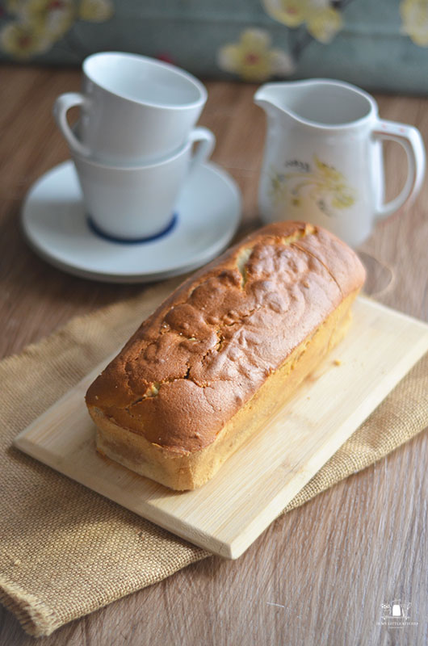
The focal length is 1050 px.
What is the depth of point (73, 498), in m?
0.61
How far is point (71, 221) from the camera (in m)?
0.77
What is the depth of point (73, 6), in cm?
95.7
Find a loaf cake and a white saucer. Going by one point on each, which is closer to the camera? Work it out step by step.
Loaf cake: pixel (224, 353), depth ~ 60.3 cm
White saucer: pixel (130, 259), depth ~ 74.5 cm
Depths: 60.3 < 74.5
Answer: loaf cake
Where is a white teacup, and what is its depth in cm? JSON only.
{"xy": [131, 108], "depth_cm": 68.8}
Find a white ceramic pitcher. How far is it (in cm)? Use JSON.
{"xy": [330, 157], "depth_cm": 71.3}
